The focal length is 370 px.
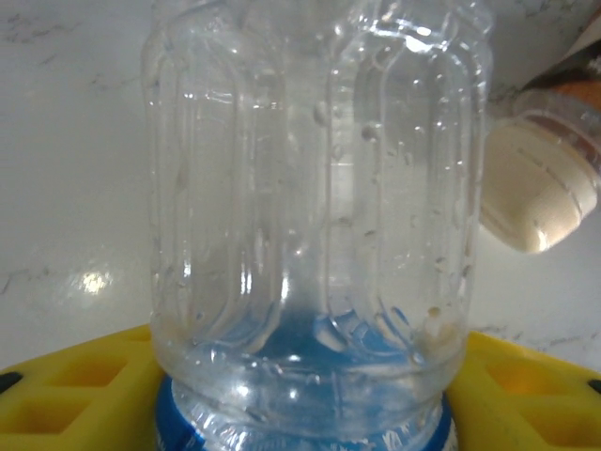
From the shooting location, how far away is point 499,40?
111 mm

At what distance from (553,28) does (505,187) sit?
0.213ft

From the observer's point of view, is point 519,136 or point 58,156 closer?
point 519,136

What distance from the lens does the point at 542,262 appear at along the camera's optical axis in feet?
0.383

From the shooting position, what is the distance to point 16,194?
10.5 centimetres

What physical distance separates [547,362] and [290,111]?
0.289 feet

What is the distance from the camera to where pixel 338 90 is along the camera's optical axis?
0.364 ft

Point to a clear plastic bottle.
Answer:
(311, 188)

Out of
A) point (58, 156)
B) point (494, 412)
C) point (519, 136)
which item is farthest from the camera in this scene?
point (58, 156)

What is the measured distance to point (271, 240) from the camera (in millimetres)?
113

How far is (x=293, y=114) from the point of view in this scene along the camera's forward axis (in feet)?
0.362

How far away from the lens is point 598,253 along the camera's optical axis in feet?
0.386

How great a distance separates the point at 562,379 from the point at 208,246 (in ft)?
0.296

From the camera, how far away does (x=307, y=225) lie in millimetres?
113

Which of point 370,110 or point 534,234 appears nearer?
point 534,234

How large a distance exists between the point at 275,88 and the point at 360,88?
1.01 inches

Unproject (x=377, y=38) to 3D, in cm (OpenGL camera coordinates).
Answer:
(2.4, 5.6, -11.1)

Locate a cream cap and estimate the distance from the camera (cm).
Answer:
(536,197), 8.2 cm

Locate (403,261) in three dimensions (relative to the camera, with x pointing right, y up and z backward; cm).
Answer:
(3.2, -1.2, -11.2)
